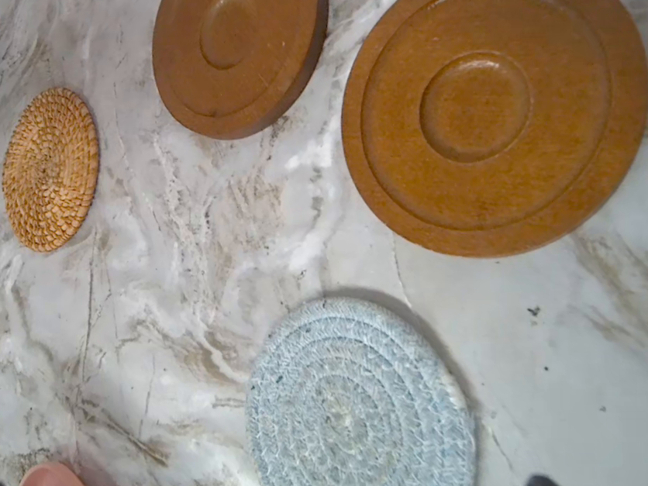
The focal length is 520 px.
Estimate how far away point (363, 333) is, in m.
0.221
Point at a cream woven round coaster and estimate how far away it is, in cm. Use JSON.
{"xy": [49, 175], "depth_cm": 36.3}
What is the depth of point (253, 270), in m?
0.263
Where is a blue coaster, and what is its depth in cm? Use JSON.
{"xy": [360, 417], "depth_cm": 21.8}
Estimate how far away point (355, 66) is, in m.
0.228
